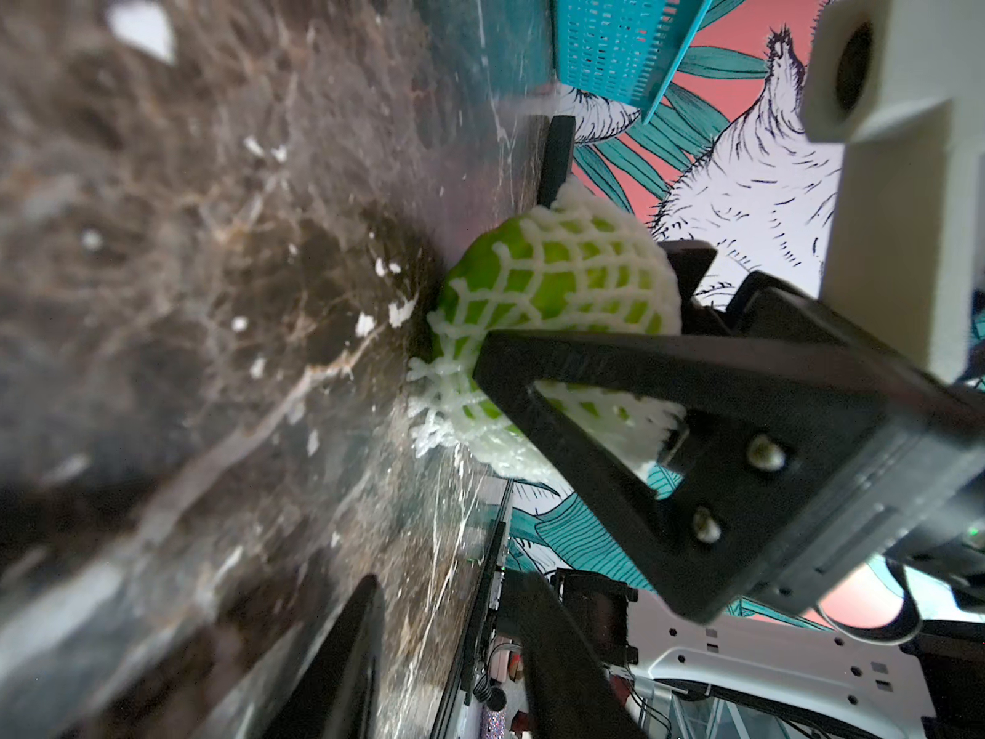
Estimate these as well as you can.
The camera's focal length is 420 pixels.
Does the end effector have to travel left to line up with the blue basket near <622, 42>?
No
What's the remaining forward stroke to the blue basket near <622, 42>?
0.358 m
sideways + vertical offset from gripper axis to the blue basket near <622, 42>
Right: 0.145 m and up: 0.153 m
